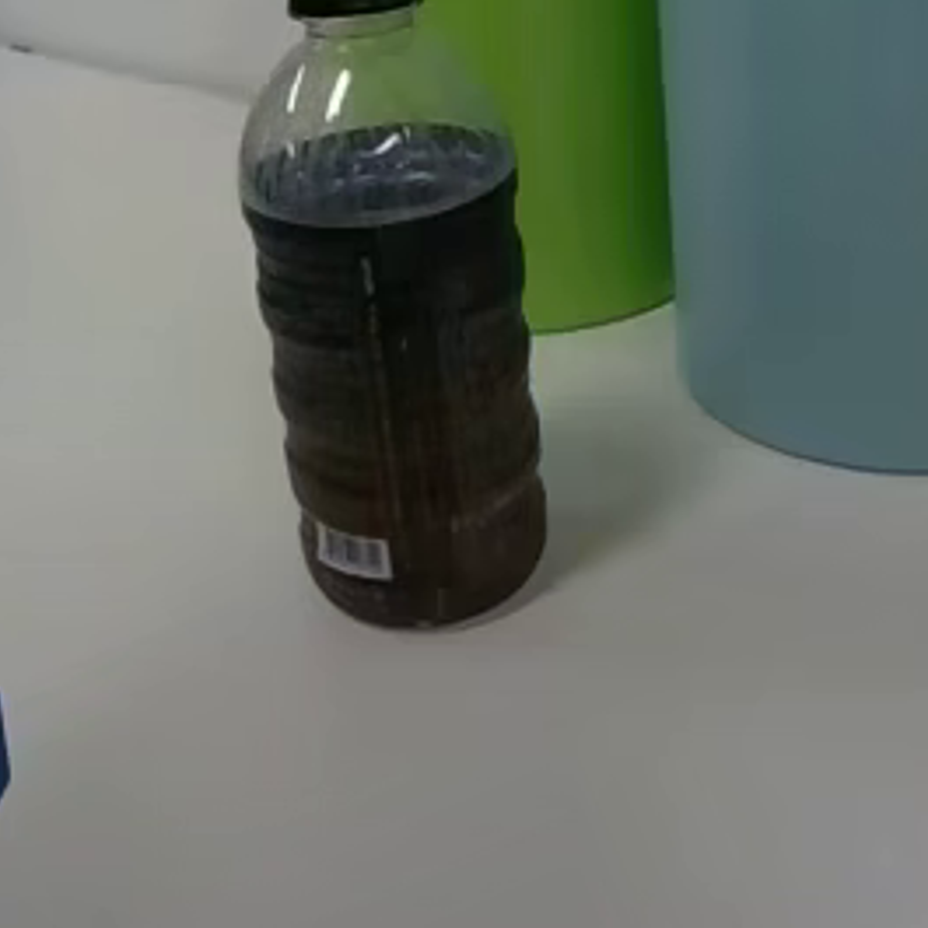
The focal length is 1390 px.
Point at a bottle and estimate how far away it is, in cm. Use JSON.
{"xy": [397, 274], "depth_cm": 32.0}
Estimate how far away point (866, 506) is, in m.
0.40
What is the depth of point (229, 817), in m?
0.31
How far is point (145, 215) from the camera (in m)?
0.66
